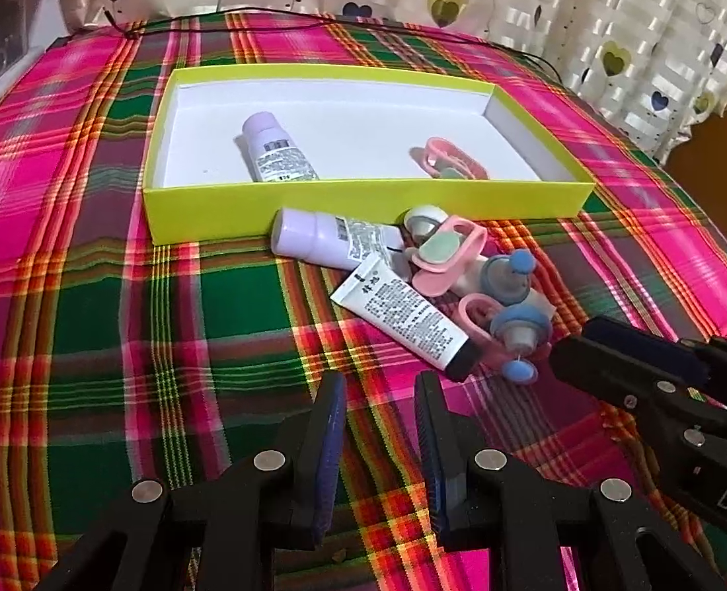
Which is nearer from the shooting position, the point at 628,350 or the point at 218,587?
the point at 218,587

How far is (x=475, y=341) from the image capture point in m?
0.17

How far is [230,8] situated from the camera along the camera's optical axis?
0.46 meters

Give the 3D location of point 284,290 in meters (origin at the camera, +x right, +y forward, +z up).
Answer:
(-0.037, 0.187, 0.002)

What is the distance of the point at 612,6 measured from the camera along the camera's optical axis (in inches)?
19.67

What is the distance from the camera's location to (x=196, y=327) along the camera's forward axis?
167mm

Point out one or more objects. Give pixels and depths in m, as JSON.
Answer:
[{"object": "plaid cloth", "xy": [57, 352], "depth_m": 0.144}, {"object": "pink pacifier", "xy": [450, 160], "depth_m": 0.248}, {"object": "lilac bottle", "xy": [328, 236], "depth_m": 0.188}, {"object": "white tube", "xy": [407, 318], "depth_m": 0.173}]

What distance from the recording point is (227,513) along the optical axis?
0.208ft

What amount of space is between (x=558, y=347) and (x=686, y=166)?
115.2cm

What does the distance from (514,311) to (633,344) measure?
53 mm

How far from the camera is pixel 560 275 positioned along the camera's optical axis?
0.745 ft

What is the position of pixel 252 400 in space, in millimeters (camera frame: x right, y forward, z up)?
(-43, 152, -41)

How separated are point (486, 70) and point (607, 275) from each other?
1.220 ft

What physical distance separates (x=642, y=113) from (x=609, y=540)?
3.492 feet

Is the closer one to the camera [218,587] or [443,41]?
[218,587]

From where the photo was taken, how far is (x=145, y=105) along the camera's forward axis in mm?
274

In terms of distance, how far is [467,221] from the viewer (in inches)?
7.77

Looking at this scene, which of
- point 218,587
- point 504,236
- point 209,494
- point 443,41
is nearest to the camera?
point 218,587
